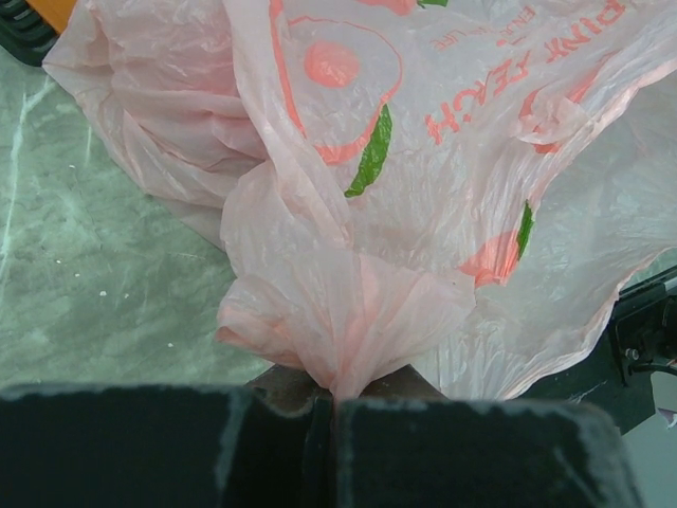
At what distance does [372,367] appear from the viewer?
0.087 meters

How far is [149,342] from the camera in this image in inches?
10.19

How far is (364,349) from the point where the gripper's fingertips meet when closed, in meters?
0.058

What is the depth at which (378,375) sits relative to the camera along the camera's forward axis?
0.086m

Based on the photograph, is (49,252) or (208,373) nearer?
(49,252)

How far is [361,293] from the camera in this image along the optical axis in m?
0.100

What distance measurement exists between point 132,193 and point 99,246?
34mm

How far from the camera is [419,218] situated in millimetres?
195

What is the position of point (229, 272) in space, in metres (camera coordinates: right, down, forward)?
(-0.065, 0.011, 0.280)

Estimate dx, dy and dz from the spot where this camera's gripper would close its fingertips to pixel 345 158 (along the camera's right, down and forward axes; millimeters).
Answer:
(-3, -57, 35)

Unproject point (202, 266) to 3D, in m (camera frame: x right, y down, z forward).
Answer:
(-0.079, 0.007, 0.274)

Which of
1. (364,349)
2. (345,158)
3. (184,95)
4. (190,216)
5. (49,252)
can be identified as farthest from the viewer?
(190,216)

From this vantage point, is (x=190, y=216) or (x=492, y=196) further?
(x=190, y=216)

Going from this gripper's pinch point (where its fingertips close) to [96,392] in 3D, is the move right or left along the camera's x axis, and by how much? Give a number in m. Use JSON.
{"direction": "left", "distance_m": 0.024}

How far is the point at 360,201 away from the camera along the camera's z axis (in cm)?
18.8

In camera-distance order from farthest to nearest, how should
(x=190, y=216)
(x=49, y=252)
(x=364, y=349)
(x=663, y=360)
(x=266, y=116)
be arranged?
1. (x=663, y=360)
2. (x=190, y=216)
3. (x=49, y=252)
4. (x=266, y=116)
5. (x=364, y=349)

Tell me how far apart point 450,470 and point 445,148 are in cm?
18.3

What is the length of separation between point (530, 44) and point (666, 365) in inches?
15.92

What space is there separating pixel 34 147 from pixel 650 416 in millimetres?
568

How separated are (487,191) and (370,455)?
0.588 ft

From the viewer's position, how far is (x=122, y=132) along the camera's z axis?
24.6 cm

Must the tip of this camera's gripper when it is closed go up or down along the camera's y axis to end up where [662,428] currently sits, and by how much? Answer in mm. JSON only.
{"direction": "down", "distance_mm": 170}

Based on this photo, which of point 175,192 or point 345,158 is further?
point 175,192

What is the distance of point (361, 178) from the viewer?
7.37 inches

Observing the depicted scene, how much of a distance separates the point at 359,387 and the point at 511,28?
22.4 centimetres

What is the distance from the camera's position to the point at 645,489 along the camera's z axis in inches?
17.29

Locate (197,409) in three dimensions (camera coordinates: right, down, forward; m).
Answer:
(-0.010, 0.011, 0.034)
